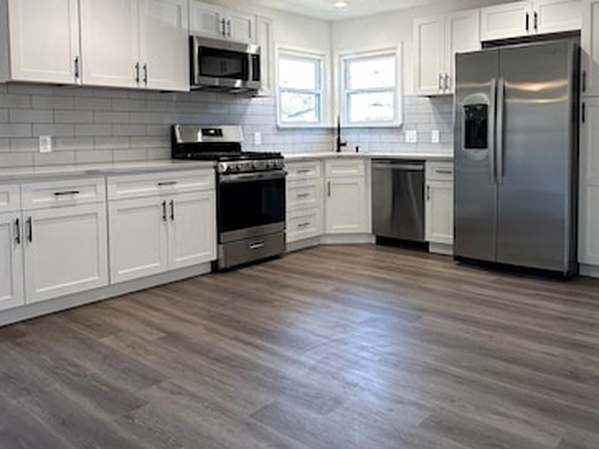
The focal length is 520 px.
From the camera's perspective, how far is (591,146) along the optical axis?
3827 mm

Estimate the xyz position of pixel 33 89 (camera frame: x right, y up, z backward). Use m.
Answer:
(-1.89, 0.97, -3.68)

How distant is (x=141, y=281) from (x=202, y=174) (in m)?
0.92

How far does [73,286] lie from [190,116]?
185 centimetres

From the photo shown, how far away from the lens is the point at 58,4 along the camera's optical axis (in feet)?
11.2

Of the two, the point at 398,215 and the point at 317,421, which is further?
the point at 398,215

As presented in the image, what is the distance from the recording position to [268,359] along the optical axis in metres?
2.74

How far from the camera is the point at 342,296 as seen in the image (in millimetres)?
3693

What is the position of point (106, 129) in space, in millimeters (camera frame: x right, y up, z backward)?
(-1523, 761, -4104)

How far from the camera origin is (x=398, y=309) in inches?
134

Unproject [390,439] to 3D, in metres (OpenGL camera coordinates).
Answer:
(0.34, -0.79, -2.05)

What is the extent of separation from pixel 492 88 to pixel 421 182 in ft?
3.84

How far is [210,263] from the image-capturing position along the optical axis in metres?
4.36

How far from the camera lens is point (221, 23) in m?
4.43

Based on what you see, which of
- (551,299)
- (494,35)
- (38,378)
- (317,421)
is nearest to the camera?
(317,421)

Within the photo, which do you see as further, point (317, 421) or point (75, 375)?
point (75, 375)

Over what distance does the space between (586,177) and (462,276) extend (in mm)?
1210

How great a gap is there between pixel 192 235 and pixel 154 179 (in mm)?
556

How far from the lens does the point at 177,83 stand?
4177mm

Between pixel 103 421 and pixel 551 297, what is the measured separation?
9.41ft

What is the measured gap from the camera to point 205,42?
427 cm

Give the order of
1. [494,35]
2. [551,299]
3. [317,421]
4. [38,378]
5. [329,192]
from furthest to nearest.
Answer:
[329,192]
[494,35]
[551,299]
[38,378]
[317,421]

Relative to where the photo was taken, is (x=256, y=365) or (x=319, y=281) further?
(x=319, y=281)
